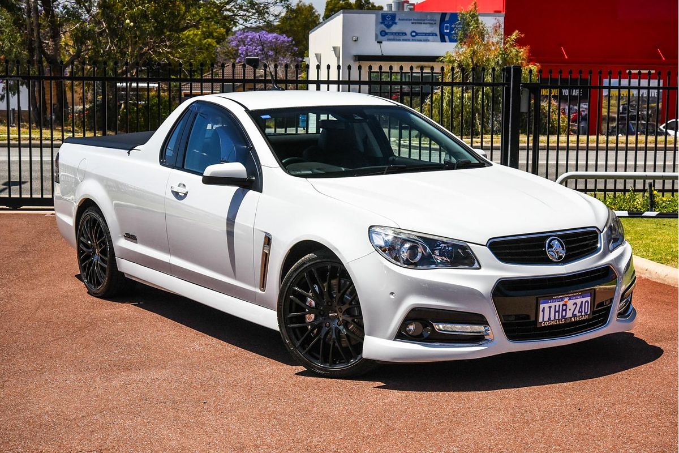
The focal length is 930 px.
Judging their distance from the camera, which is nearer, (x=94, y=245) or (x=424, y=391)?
(x=424, y=391)

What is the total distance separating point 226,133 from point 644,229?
6203mm

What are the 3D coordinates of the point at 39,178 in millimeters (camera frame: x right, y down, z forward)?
(-5491, -885, 17031)

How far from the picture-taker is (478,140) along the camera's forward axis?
26609mm

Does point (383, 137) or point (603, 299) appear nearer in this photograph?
point (603, 299)

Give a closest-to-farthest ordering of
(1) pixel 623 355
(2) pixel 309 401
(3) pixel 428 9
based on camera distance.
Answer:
(2) pixel 309 401 → (1) pixel 623 355 → (3) pixel 428 9

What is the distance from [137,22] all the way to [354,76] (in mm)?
14078

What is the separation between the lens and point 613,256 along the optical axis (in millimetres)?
5359

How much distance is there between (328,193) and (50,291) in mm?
3325

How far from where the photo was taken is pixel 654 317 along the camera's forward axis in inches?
269

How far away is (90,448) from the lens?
4199 millimetres

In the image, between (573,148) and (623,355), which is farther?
(573,148)

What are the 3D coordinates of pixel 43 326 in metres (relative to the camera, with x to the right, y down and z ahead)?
(-2.08, 0.70, 6.55)

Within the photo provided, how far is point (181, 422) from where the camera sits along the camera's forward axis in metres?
4.53

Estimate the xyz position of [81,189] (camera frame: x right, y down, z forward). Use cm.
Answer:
(-209, -30, 754)

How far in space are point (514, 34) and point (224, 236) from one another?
3247 cm

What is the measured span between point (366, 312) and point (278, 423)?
816 millimetres

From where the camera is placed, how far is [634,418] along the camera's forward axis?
460cm

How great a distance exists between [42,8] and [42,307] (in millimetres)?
30147

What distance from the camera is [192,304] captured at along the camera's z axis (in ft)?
24.0

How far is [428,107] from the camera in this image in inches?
1017

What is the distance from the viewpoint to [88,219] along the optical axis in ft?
24.6

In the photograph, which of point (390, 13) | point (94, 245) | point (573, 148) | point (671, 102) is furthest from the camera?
point (390, 13)
